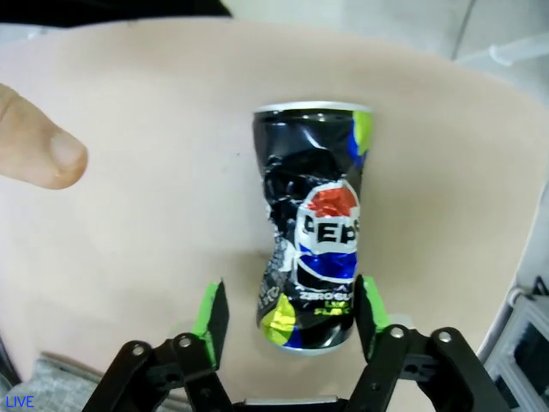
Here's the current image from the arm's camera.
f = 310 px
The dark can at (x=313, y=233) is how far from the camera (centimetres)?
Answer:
12.6 cm from the camera.
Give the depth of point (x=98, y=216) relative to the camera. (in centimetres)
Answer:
18.3 cm from the camera.
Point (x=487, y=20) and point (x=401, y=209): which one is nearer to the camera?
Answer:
Point (x=401, y=209) is the nearer one.
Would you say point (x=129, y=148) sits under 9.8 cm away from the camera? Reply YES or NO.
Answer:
NO
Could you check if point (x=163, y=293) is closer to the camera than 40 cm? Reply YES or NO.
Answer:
YES
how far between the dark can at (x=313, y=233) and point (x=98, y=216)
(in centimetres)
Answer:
approx 14.2 cm
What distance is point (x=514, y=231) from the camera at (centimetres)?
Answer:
It's roughly 15.9 cm from the lens.
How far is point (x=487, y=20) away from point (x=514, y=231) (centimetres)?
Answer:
About 115.1 cm apart.
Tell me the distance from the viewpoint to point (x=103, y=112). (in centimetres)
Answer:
About 16.4 cm.
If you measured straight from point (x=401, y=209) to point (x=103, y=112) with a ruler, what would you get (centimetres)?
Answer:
About 18.1 cm apart.
